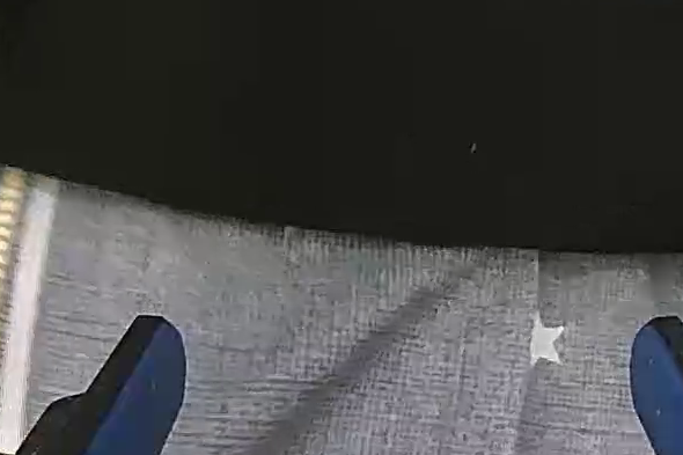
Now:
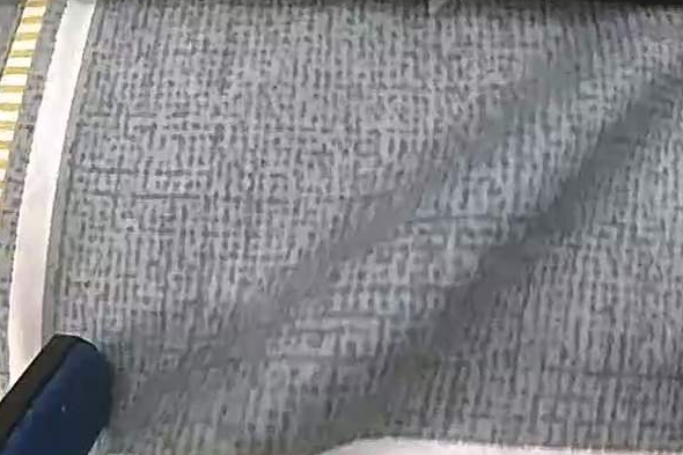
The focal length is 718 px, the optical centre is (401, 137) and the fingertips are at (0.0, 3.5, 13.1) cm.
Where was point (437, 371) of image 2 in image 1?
out of view
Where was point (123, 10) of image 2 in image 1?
[75, 204]
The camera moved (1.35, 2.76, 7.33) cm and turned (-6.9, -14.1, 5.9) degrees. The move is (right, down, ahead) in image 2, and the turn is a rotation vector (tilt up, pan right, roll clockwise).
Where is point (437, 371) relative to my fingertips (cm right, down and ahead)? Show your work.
Match in image 1: out of view, so can't triangulate
Depth by eye ≈ 11.3 cm
Right of the camera = (x - centre x) * depth / focal length = (437 - 401) * 11.3 / 718 = 0.6 cm
Down from the camera = (y - centre y) * depth / focal length = (371 - 137) * 11.3 / 718 = 3.7 cm
Offset = (right, down, depth) - fingertips = (0.6, 3.7, 11.3) - (0.0, 3.5, 13.1) = (0.6, 0.2, -1.8) cm
Would the fingertips close on that exact spot? yes
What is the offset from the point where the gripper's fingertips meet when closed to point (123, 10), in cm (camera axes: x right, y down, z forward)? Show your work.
Match in image 1: (75, 204)
Lens distortion: too large to triangulate
Depth by eye ≈ 13.7 cm
Right of the camera ≈ -5.7 cm
Down from the camera ≈ -2.6 cm
Offset = (right, down, depth) - fingertips = (-5.7, -2.6, 13.7) - (0.0, 3.5, 13.1) = (-5.7, -6.1, 0.6) cm
Would the fingertips close on that exact spot? no
